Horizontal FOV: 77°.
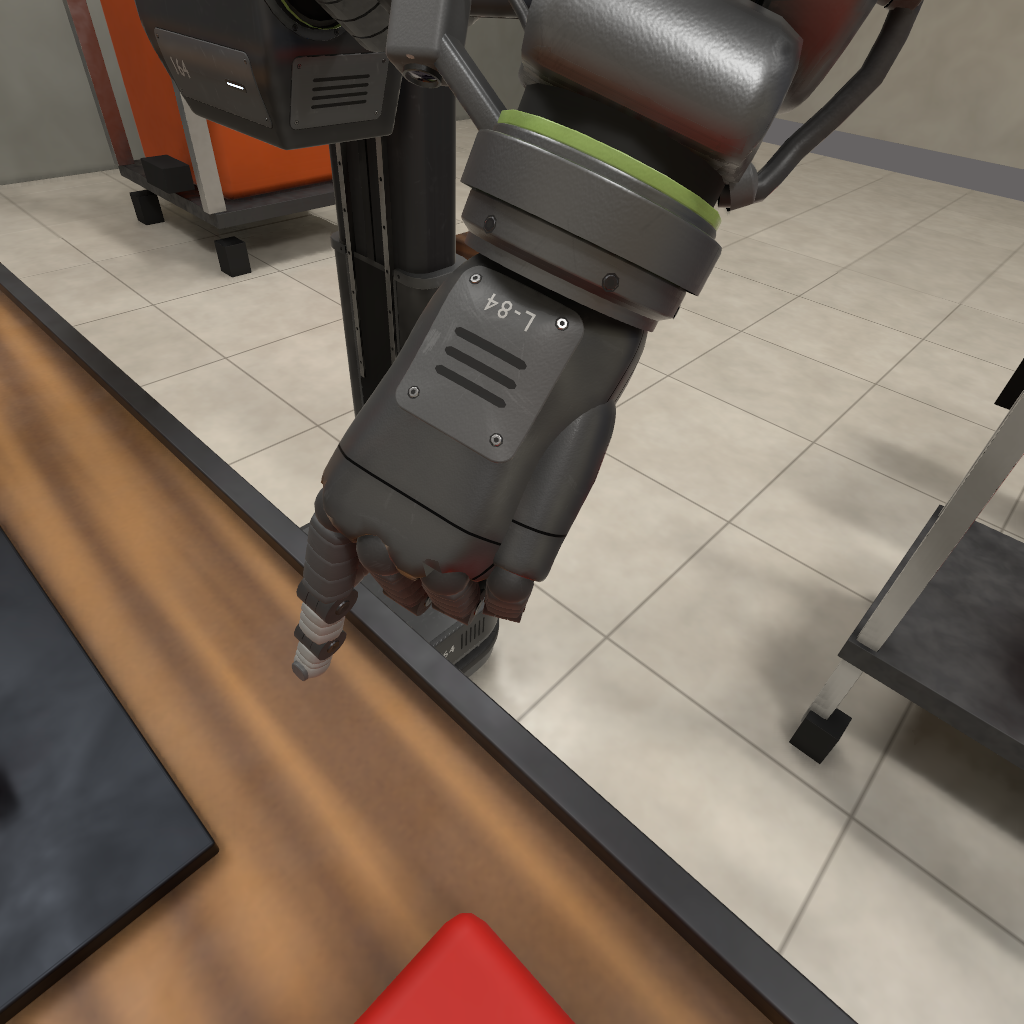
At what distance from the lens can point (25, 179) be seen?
3772 millimetres

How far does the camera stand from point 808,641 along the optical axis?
1.565m

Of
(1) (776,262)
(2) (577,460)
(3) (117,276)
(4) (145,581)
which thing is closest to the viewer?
(2) (577,460)

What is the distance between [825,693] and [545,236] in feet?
4.417

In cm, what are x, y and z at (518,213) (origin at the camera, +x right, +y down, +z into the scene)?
(0.1, -6.4, 13.7)

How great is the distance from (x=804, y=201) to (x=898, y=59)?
292.1 cm

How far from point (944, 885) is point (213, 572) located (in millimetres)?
1387

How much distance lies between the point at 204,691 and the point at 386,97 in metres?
0.650

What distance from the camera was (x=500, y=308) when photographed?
0.151m

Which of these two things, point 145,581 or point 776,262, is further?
point 776,262

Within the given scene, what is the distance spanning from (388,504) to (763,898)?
128.1 centimetres

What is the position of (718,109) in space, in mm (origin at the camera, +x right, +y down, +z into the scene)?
(39, -77, 122)

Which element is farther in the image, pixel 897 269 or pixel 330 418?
pixel 897 269

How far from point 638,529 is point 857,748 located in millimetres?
753

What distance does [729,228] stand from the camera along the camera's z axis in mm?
3932

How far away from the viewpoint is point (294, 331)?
2.595 meters

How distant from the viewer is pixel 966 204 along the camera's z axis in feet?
15.381

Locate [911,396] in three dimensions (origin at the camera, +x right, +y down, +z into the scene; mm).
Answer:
(1567, -453, 2505)

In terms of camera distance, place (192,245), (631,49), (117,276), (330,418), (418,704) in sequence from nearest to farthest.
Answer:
(631,49), (418,704), (330,418), (117,276), (192,245)

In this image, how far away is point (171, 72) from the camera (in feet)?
2.365

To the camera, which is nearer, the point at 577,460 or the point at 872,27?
the point at 577,460

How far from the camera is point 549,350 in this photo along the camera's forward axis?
0.149 metres

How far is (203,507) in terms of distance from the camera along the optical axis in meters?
0.483
